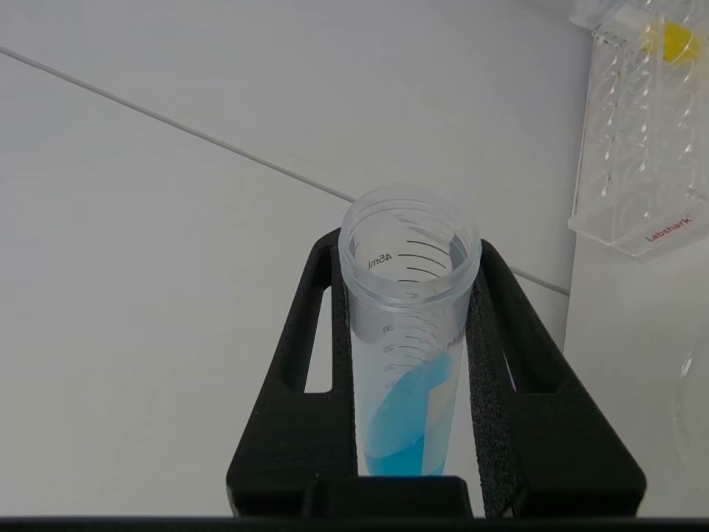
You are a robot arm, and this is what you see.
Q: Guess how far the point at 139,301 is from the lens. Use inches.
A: Estimated at 14.8 in.
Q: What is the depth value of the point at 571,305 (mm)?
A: Its depth is about 466 mm.
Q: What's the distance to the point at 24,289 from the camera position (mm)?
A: 359 mm.
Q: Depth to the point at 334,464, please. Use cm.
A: About 6.8 cm from the camera.
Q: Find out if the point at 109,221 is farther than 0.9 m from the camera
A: No.
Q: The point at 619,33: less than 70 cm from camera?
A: Yes.
